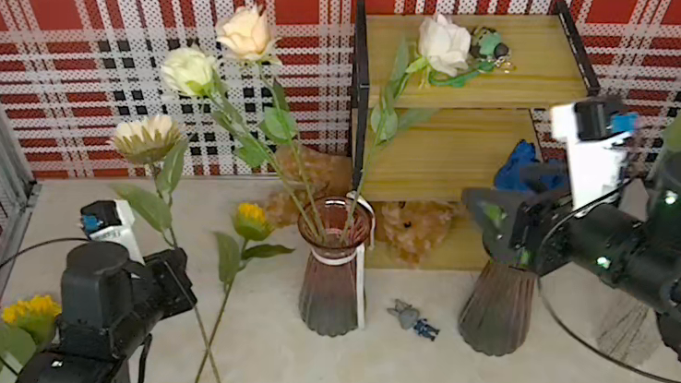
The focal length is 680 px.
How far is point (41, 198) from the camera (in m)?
1.228
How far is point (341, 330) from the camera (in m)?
1.024
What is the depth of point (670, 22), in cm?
104.1
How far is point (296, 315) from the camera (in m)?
1.047
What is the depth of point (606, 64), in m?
1.103
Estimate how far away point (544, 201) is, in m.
0.551
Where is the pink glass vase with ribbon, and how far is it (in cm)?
(336, 230), 93.9 cm
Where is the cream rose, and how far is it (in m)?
(248, 31), 0.783 m
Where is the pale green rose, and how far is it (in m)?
(188, 70), 0.800 m
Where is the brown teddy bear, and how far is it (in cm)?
(404, 227), 106.2 cm
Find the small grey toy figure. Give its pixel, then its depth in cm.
(408, 313), 102.8 cm
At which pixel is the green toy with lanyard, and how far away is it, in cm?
(488, 50), 90.2 cm
